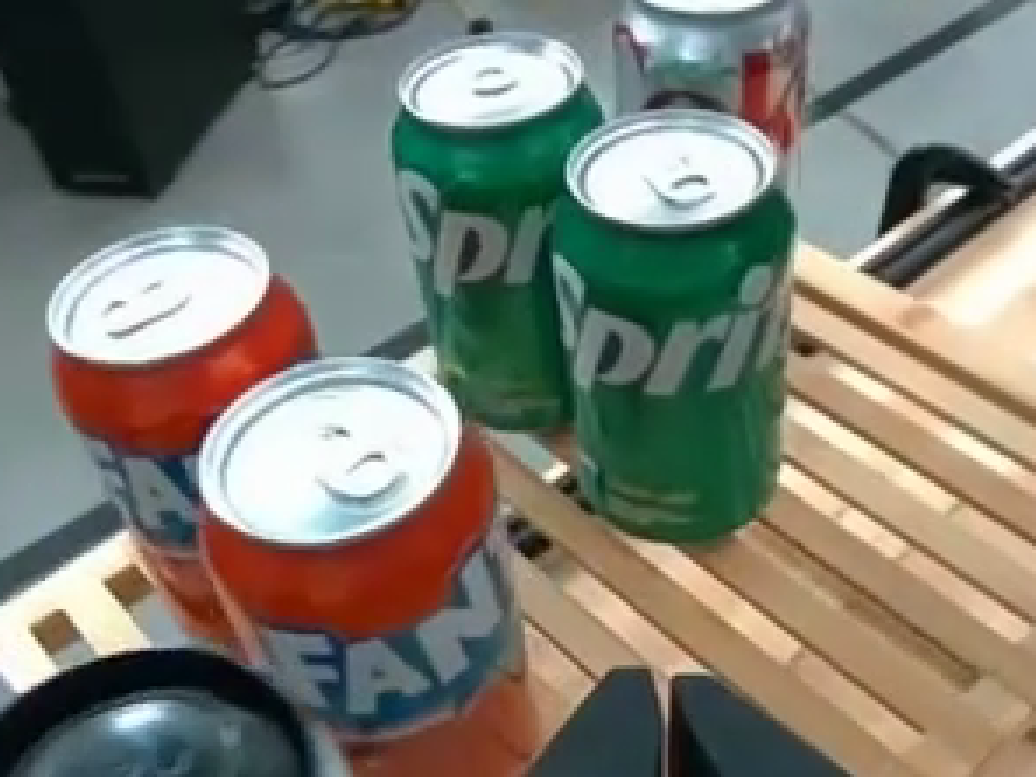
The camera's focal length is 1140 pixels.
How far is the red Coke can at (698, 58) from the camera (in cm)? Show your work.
Physical size ≈ 6.2 cm
Edges: (615, 52), (807, 67)
Apparent size = √((807 − 615)² + (67 − 52)²) = 193 px
Depth = focal length × physical size ÷ apparent size = 1140 × 6.2 ÷ 193 = 36.6 cm
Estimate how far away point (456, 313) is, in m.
0.361
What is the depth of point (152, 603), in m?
0.385
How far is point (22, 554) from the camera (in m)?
1.784
